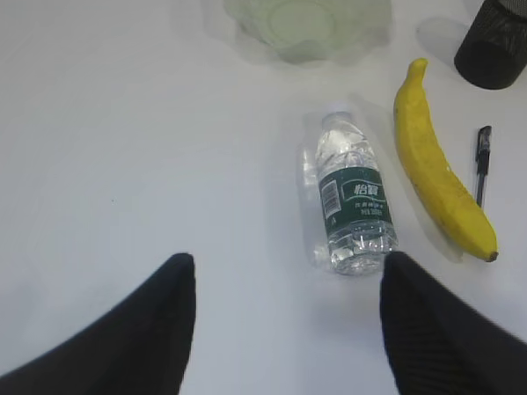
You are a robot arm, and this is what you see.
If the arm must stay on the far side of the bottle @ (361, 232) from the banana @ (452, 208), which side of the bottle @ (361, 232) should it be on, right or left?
Left
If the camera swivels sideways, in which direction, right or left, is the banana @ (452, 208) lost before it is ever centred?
Left
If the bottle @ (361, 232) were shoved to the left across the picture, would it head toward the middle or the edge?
The middle
